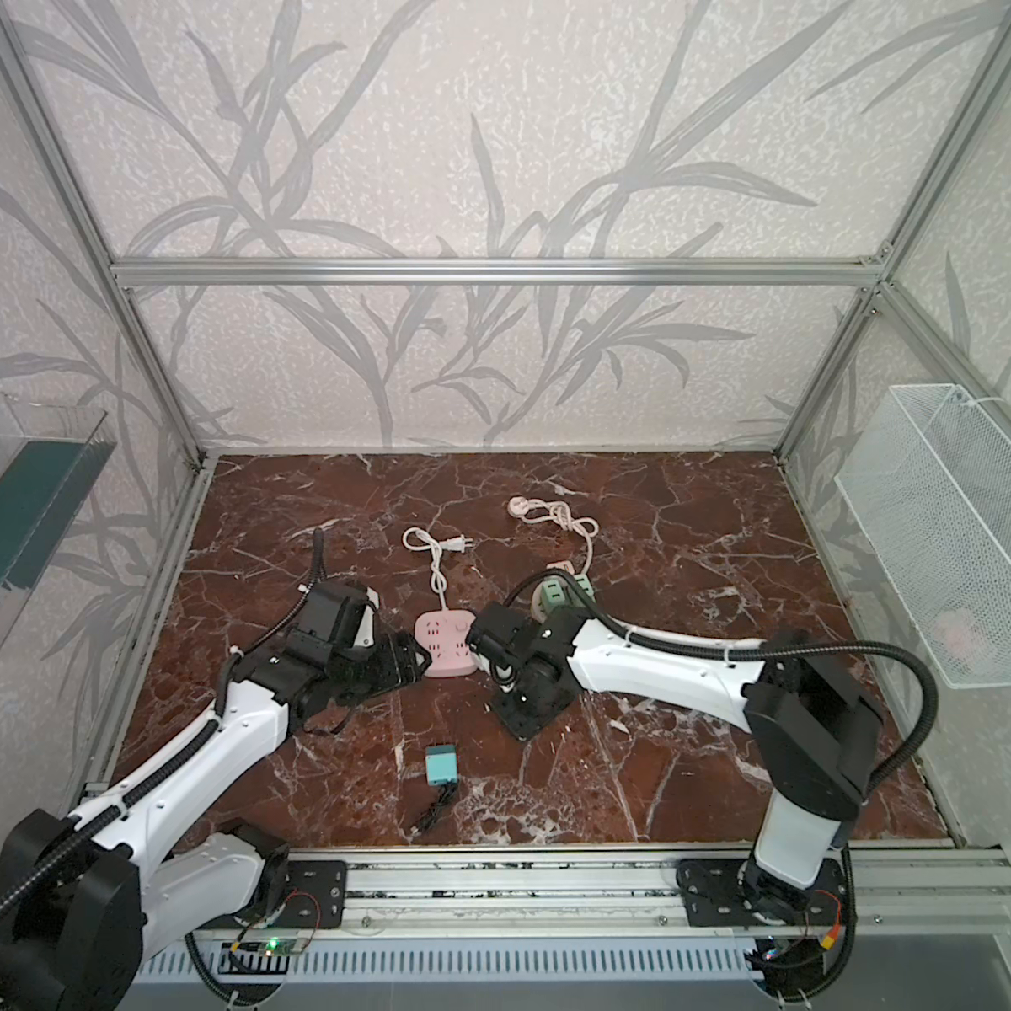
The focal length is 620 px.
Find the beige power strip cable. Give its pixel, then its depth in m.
(528, 509), 1.126 m
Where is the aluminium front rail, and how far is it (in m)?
(910, 892), 0.769 m
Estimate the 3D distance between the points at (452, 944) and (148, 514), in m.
0.852
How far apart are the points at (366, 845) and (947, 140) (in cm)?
120.1
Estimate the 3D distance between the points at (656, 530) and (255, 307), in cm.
79.6
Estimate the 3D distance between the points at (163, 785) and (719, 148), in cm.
99.2
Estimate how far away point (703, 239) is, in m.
0.959
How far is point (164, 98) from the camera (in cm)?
80.3
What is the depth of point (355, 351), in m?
1.107
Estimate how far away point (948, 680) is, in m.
0.724
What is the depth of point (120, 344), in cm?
103.3
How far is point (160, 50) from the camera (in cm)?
76.2
